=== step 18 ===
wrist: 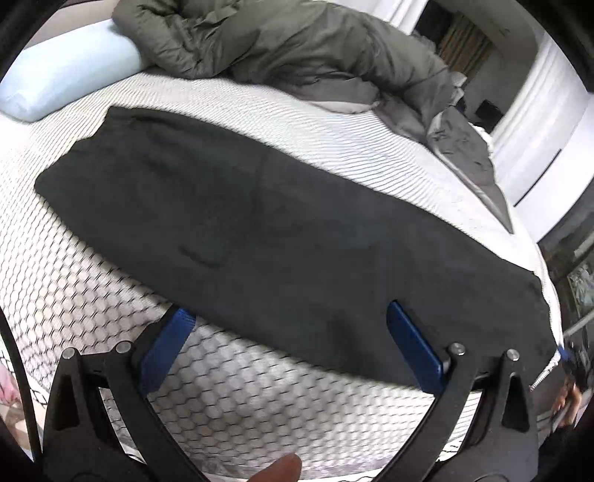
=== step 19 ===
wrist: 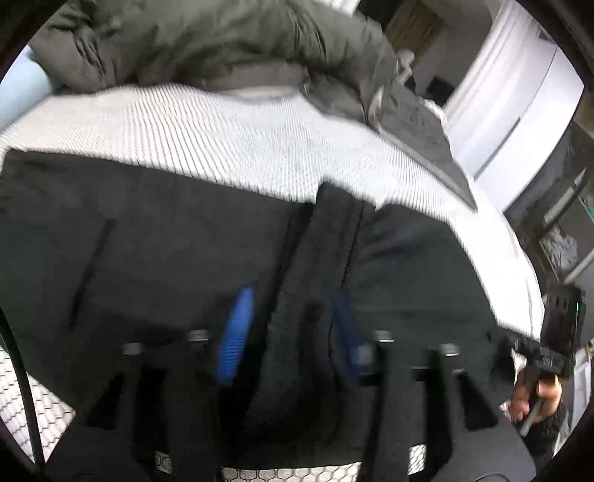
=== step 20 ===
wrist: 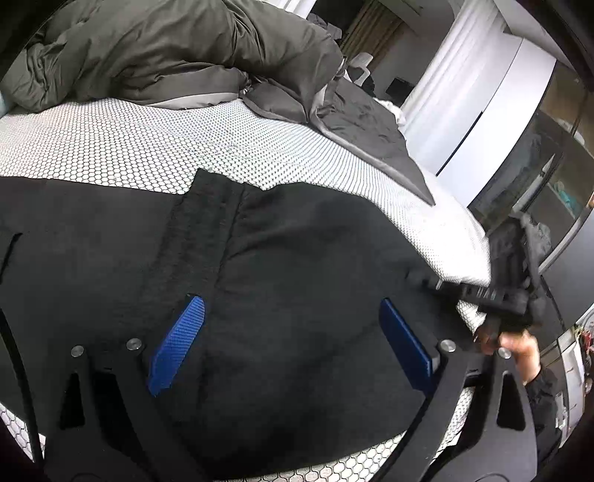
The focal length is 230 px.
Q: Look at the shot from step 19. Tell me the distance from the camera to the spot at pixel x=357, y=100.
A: 25 in
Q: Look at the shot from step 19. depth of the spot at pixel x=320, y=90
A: 24 in
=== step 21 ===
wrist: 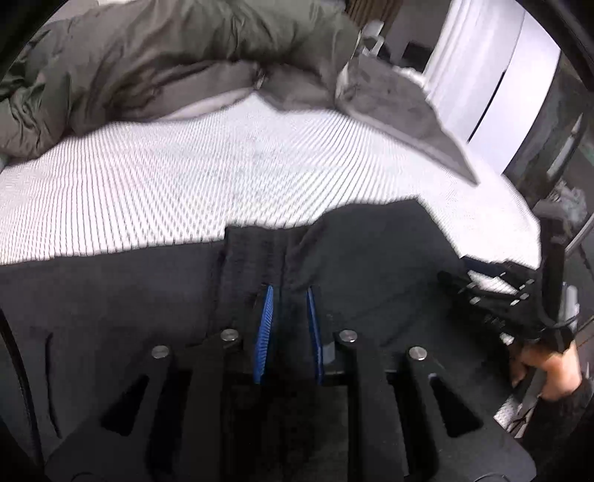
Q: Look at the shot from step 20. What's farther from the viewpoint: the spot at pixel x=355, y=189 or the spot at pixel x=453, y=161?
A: the spot at pixel x=453, y=161
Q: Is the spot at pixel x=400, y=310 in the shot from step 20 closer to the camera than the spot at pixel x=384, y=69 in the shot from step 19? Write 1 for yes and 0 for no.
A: 1
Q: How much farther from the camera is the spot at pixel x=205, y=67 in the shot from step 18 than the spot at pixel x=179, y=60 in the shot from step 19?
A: 5 in
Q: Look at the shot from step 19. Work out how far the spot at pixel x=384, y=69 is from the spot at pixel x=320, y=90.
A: 11 in
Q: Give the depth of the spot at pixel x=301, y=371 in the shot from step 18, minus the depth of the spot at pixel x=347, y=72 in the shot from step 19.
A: -16 in
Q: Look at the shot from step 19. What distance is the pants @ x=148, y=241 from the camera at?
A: 7 in
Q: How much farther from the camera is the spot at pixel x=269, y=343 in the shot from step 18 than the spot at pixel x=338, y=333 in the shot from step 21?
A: 4 in
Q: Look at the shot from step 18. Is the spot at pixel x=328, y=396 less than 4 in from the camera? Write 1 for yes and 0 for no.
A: 0
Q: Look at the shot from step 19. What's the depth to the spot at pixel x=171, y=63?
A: 13 in
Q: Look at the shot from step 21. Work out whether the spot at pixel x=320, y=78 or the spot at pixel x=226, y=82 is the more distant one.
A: the spot at pixel x=320, y=78
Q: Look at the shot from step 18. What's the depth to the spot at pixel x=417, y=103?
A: 26 in
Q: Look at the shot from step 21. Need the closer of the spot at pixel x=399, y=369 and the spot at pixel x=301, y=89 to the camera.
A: the spot at pixel x=399, y=369
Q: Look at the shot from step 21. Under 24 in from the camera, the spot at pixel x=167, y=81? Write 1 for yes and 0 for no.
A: 1
